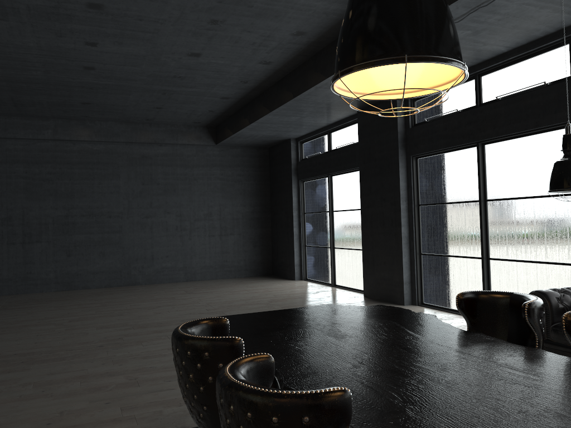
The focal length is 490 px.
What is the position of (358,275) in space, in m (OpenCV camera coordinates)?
(1.59, 1.44, 10.77)

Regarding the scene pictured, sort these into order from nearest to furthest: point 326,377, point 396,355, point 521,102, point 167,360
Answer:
point 326,377
point 396,355
point 167,360
point 521,102

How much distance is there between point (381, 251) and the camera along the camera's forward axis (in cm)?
945

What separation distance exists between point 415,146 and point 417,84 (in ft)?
21.2

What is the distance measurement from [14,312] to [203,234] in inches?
217

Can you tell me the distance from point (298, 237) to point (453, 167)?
593 centimetres

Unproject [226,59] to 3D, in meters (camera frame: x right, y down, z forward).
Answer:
(-1.00, -2.52, 8.37)

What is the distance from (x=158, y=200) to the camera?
13472 millimetres

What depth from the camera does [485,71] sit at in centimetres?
732

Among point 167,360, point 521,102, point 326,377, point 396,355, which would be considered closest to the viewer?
point 326,377

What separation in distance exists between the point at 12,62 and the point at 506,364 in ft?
28.7

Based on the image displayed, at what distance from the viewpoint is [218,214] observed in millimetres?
14129

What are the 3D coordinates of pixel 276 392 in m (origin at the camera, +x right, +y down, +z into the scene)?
(-0.02, 0.48, 1.31)

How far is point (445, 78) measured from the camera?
2.40 m

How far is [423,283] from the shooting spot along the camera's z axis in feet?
28.8

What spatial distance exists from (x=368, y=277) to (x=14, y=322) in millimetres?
6452

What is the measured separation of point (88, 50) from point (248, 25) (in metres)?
2.68

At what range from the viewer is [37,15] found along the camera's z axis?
6.41m

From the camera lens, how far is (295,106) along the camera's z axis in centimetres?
968

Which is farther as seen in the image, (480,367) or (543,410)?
(480,367)

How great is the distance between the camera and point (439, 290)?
838 cm

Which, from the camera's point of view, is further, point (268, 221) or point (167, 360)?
point (268, 221)

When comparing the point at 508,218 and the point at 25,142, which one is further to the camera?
the point at 25,142
